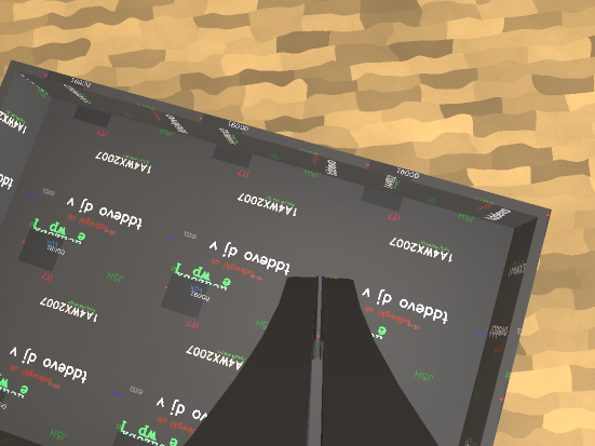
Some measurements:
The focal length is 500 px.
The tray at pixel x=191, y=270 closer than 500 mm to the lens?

Yep.

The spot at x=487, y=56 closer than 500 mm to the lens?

Yep.

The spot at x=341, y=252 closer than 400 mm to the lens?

Yep.

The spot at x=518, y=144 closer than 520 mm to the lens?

Yep.

